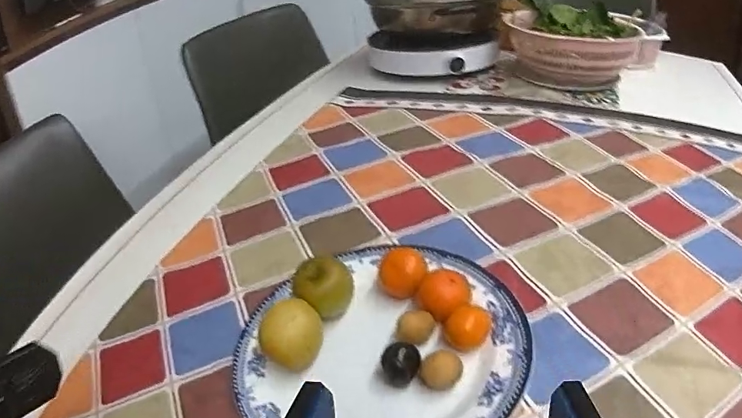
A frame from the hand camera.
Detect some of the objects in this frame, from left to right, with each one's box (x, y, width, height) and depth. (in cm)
gray chair: [181, 4, 147, 141], 84.6 cm
green apple: [258, 298, 65, 74], 30.8 cm
green apple: [293, 256, 61, 63], 34.4 cm
white induction cooker: [368, 31, 131, 46], 75.8 cm
dark purple grape: [380, 342, 41, 45], 30.9 cm
small brown longan: [396, 310, 41, 36], 33.4 cm
small brown longan: [419, 349, 44, 41], 30.5 cm

